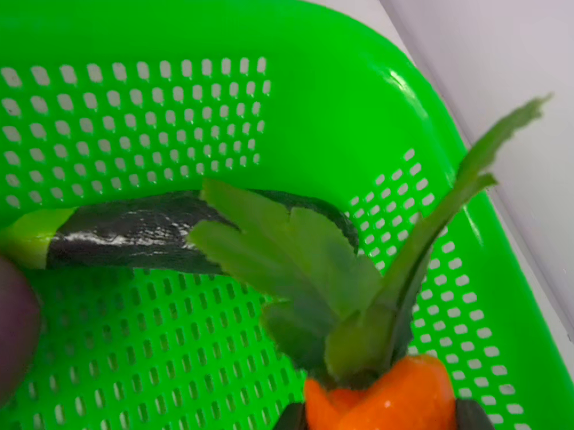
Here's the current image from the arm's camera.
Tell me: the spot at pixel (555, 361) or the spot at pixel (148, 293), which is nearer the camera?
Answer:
the spot at pixel (555, 361)
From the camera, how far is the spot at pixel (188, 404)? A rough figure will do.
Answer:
193 millimeters
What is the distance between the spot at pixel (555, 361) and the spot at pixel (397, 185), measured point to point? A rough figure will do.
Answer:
96 millimeters
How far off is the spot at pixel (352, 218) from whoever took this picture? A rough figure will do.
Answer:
211 millimeters
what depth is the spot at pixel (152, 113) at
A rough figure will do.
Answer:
171 millimeters
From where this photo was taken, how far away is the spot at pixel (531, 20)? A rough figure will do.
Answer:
229 millimeters
